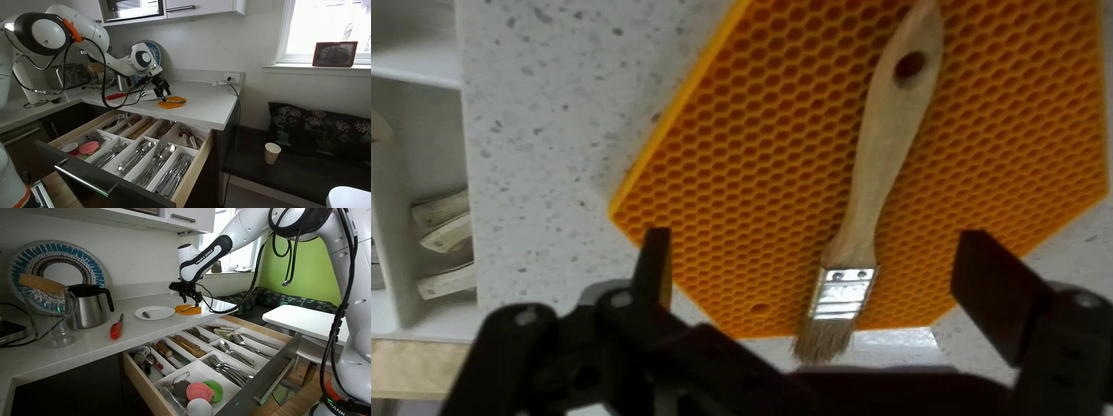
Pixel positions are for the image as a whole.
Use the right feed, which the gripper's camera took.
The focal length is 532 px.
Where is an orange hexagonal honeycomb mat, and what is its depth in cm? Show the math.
Pixel: (736, 166)
Opposite edges: (637, 159), (1105, 146)
Apparent size = √((1105 − 637)² + (159 − 146)²) = 468 px
Physical size ≈ 16.7 cm
Distance from the camera = focal length × physical size / apparent size = 532 × 16.7 / 468 = 19.0 cm
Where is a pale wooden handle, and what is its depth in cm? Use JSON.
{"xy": [887, 124], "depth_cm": 16.5}
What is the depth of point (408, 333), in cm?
41.9
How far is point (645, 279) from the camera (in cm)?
12.6
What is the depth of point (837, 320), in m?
0.233
